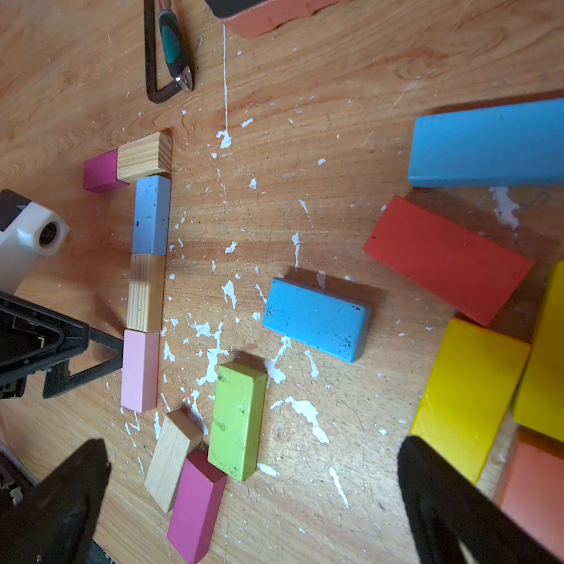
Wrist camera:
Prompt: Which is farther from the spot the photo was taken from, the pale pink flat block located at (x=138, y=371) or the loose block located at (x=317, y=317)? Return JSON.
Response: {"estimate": "pale pink flat block"}

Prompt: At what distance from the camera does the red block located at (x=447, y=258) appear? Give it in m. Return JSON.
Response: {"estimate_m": 0.139}

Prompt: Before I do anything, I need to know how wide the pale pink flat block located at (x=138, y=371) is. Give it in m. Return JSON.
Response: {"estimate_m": 0.033}

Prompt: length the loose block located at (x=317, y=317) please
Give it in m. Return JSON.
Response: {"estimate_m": 0.059}

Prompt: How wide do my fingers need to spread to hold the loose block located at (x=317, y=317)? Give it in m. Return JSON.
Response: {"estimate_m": 0.029}

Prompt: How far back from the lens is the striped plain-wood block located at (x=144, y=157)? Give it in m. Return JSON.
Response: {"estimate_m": 0.272}

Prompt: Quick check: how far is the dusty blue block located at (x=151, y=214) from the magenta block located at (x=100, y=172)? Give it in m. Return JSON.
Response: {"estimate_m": 0.095}

